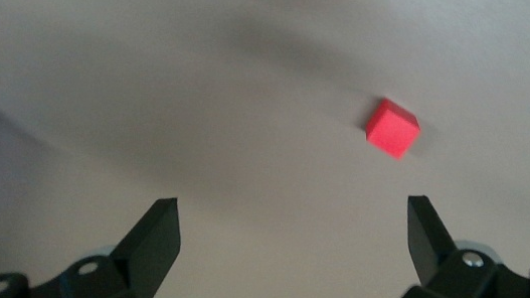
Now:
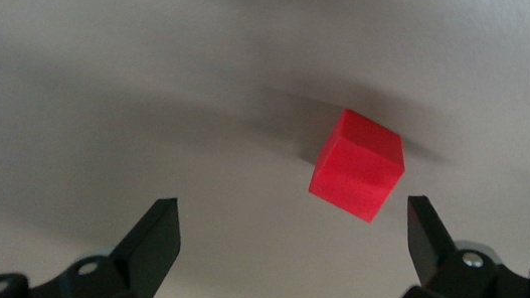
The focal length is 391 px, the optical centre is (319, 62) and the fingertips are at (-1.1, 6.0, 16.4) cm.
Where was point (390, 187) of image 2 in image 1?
[411, 138]
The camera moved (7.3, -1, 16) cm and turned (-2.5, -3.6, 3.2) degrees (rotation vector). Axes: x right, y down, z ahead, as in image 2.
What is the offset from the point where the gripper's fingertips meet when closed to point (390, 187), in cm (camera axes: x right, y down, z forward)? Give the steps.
Match in image 1: (411, 138)
Lens distortion: small
Without the rotation = (411, 138) rotated by (2.5, 3.6, -3.2) degrees = (440, 116)
Disparity in y = 116 - 187 = -71 px
Pixels from centre = 116 - 62 = 54 px
Depth = (focal length * move down - pixels from centre * move ahead) / disparity = (391 * (-1) - 54 * 16) / (-71) = (-391 - 864) / (-71) = -1255 / (-71) = 17.7 cm
Right of the camera = (x - centre x) * depth / focal length = (390 - 319) * 17.7 / 391 = 3.2 cm
Down from the camera = (y - centre y) * depth / focal length = (187 - 62) * 17.7 / 391 = 5.7 cm
Offset = (right, down, depth) - fingertips = (3.2, 5.7, 17.7) - (-1.1, 6.0, 16.4) = (4.3, -0.3, 1.3) cm
If I closed now, would that point be between the fingertips? maybe
